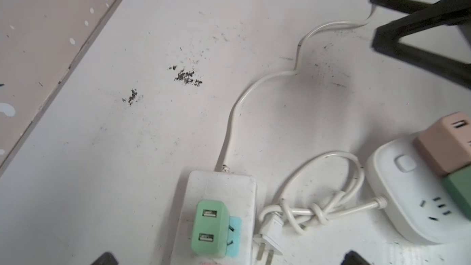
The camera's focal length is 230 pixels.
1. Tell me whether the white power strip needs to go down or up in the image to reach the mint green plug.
down
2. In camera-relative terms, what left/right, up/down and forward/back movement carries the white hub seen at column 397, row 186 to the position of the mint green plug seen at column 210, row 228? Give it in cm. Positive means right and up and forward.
[-18.5, -2.4, -3.9]
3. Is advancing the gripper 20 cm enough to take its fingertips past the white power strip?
yes
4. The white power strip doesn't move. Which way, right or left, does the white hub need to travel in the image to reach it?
left
